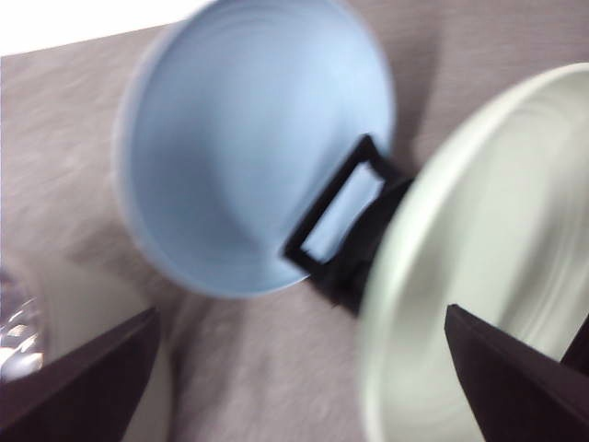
how far away is the point at [530, 180] from the camera in this shot
(Unit: cm) Reply in plain English.
The estimated depth of the point at [530, 180] from the camera is 20.8 cm.

how far away is the point at [232, 254] from the camera in this shot
(Unit: cm) Reply in plain English.
The estimated depth of the point at [232, 254] from the camera is 29.6 cm.

how far away is the point at [207, 30] from the camera in this shot
(Unit: cm) Reply in plain English.
The estimated depth of the point at [207, 30] from the camera is 23.5 cm.

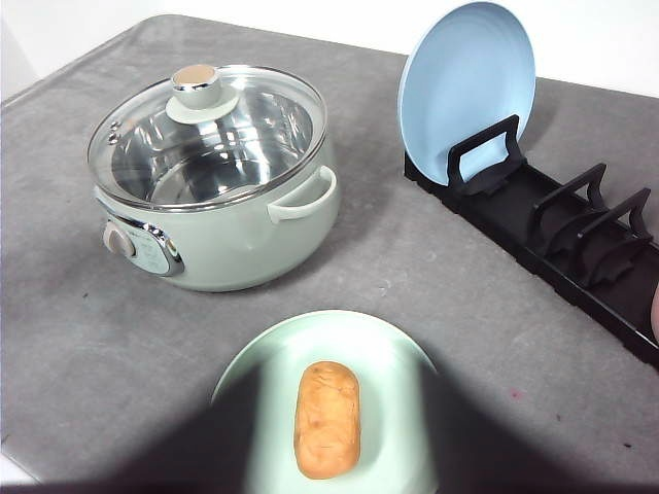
how far away is the point at [486, 15] from the camera in this shot
(Unit: cm) Reply in plain English.
The estimated depth of the point at [486, 15] from the camera is 51.4 cm.

how far away is the point at [608, 136] from the camera in this shot
(Unit: cm) Reply in plain English.
The estimated depth of the point at [608, 136] from the camera is 63.3 cm.

how far away is the point at [354, 105] from the camera in this shot
(Unit: cm) Reply in plain English.
The estimated depth of the point at [354, 105] from the camera is 73.4 cm.

